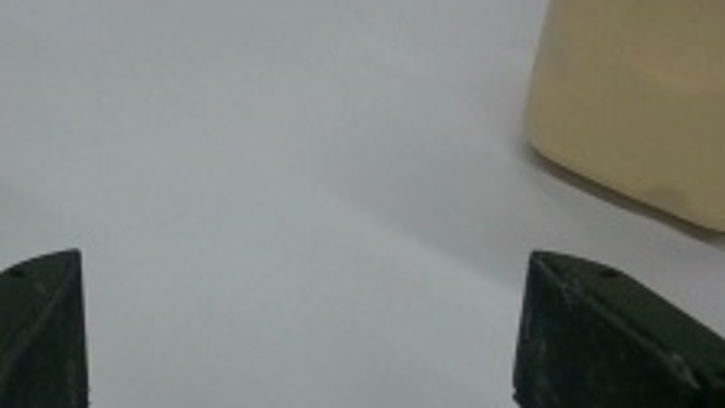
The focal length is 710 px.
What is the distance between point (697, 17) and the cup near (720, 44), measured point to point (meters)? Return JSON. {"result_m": 0.008}
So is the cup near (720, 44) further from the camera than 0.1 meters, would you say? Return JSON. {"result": true}
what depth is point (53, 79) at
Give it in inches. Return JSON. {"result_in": 11.1}
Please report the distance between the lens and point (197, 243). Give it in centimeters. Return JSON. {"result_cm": 21.7}
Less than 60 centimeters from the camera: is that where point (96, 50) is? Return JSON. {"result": true}
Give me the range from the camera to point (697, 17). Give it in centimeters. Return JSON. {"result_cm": 19.2}
